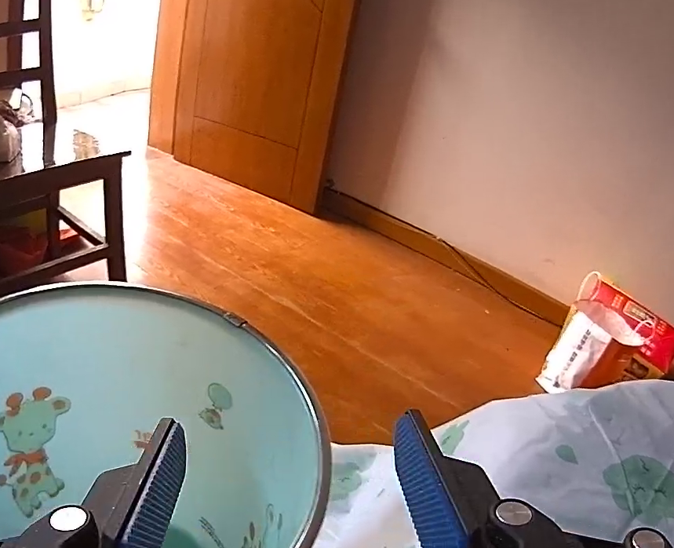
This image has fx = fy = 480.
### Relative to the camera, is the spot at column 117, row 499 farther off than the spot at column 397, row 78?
no

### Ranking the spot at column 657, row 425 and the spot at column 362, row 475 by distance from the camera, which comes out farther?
the spot at column 362, row 475

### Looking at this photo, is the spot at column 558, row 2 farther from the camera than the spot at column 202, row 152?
no

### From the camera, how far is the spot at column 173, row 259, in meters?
~1.44 m

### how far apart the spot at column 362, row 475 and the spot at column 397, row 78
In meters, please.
~1.50 m

